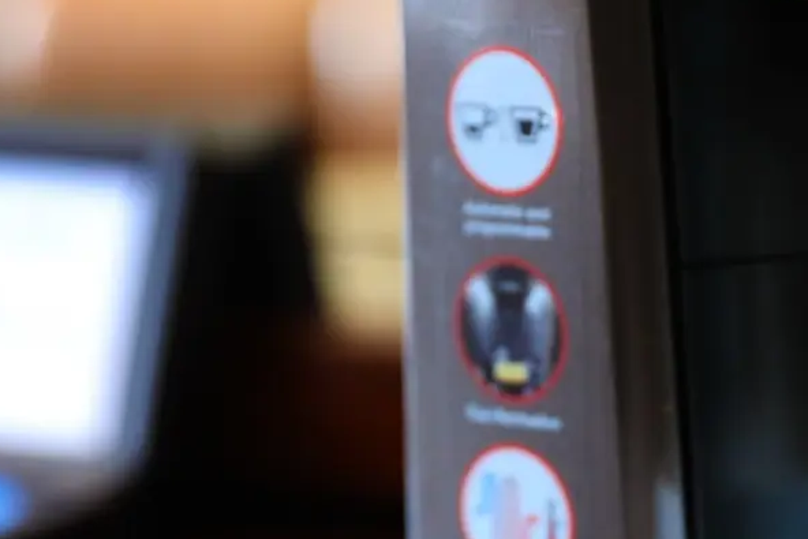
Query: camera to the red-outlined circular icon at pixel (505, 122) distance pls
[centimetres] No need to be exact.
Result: 54 centimetres
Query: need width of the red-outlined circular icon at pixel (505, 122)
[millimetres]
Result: 27 millimetres
